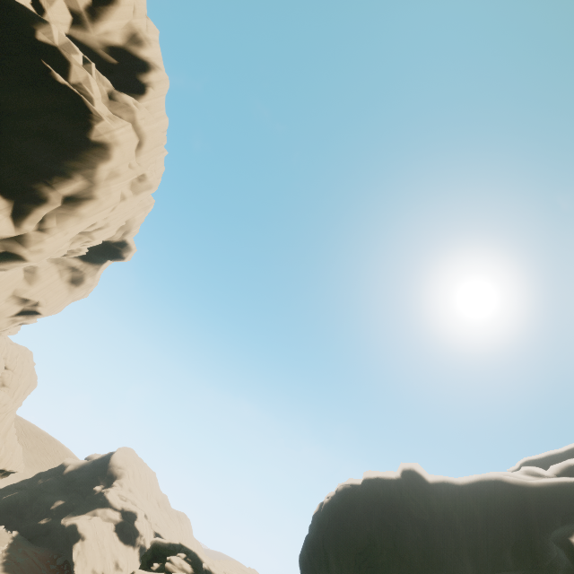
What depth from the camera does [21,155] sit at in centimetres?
2005

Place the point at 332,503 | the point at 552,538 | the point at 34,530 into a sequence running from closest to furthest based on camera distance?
the point at 552,538
the point at 332,503
the point at 34,530

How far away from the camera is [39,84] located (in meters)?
17.7

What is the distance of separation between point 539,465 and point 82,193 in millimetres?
57344

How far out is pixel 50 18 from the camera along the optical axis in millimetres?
18953

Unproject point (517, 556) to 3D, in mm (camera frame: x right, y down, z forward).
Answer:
(14874, 17358, 18484)

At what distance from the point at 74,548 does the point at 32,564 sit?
19.0ft

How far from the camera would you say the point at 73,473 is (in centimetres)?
6950

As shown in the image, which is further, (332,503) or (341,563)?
(332,503)

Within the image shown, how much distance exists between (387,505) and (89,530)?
190ft

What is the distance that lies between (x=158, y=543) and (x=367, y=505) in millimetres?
18847

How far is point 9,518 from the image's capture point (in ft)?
189

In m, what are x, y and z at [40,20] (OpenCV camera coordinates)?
(-14.45, -15.66, 16.84)

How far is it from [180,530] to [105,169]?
86.7 metres

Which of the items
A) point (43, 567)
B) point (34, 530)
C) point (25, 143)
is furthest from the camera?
point (34, 530)

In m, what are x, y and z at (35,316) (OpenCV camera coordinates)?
(-32.68, 3.79, 37.28)

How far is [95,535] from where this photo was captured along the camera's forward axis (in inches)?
2080

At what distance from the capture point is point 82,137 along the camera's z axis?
20.5 meters

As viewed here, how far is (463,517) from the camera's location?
22953mm

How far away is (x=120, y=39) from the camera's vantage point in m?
22.8

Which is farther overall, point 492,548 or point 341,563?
point 341,563

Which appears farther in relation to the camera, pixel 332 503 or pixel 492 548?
pixel 332 503

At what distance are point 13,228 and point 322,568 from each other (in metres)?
40.4
